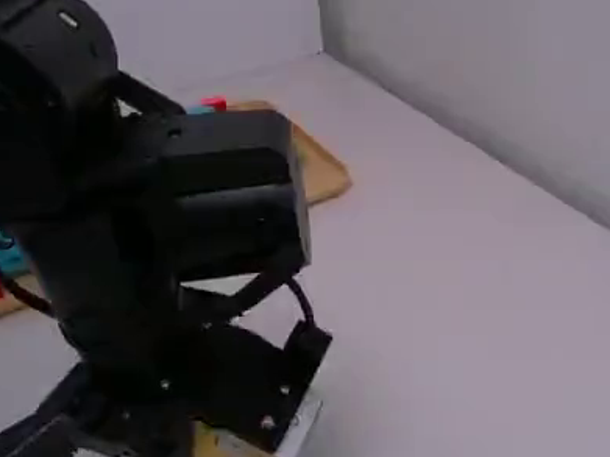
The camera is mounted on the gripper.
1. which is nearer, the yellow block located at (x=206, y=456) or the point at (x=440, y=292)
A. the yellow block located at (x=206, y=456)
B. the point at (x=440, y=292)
A
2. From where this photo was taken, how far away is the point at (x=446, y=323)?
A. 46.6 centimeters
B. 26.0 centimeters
A
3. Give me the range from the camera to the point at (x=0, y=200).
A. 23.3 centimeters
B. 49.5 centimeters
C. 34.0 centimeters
A
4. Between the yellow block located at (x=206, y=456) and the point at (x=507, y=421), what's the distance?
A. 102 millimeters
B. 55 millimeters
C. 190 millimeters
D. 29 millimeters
C
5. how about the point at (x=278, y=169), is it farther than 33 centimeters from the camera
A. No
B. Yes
A
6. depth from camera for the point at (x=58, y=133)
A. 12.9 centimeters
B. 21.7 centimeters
B
